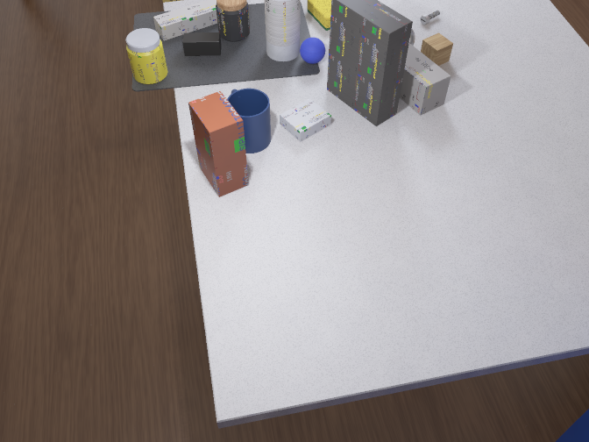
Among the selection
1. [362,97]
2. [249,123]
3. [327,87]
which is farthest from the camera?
[327,87]

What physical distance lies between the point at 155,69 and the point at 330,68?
1.220ft

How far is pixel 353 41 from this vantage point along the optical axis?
115.0cm

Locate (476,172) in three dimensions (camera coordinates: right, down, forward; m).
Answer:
(0.347, -0.093, 1.157)

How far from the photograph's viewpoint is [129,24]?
2.68 m

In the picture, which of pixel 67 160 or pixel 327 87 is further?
pixel 67 160

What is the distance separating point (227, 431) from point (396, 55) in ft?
3.36

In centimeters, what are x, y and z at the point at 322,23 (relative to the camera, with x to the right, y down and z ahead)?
(6.6, -47.1, 144.1)

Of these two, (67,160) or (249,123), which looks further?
(67,160)

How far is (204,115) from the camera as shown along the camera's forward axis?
1.01 metres

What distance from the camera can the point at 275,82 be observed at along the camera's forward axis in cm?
132.1

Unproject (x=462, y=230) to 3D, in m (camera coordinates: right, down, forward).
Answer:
(0.297, 0.016, 1.070)

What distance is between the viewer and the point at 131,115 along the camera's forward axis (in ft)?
7.58

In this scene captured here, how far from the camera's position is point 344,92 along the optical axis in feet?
4.13

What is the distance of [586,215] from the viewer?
3.581 feet

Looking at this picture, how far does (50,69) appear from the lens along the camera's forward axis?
8.138 ft

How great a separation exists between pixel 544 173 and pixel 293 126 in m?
0.49

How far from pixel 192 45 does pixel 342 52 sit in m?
0.36

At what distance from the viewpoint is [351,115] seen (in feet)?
4.12

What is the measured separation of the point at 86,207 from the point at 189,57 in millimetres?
864

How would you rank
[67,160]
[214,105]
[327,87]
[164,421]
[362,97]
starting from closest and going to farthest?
1. [214,105]
2. [362,97]
3. [327,87]
4. [164,421]
5. [67,160]

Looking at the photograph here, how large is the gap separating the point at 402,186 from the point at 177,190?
1.12 meters

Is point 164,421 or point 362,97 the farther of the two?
point 164,421
